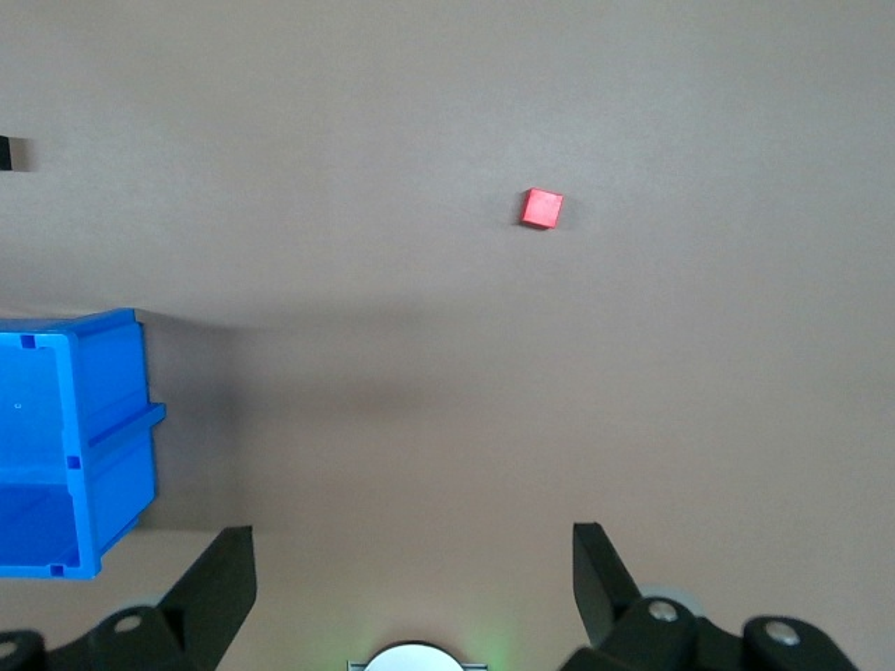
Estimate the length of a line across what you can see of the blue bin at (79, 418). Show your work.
True size ≈ 25.5 cm
Opposite edges: (82, 318), (82, 578)
Apparent size = 578 - 318 = 260 px
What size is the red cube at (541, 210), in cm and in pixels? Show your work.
True size ≈ 3.8 cm
Opposite edges: (537, 227), (546, 192)
Apparent size = √((546 - 537)² + (227 - 192)²) = 36 px
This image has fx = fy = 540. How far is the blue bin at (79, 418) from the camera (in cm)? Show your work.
Depth = focal length × true size / apparent size = 540 × 25.5 / 260 = 53.0 cm
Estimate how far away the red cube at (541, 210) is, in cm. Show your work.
Depth = focal length × true size / apparent size = 540 × 3.8 / 36 = 57.0 cm
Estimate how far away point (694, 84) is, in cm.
56.6
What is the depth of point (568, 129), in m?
0.58
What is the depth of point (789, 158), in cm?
57.9
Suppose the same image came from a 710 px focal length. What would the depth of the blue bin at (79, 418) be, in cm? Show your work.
Depth = focal length × true size / apparent size = 710 × 25.5 / 260 = 69.6 cm
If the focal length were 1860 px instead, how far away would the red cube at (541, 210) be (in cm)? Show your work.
Depth = focal length × true size / apparent size = 1860 × 3.8 / 36 = 196.3 cm
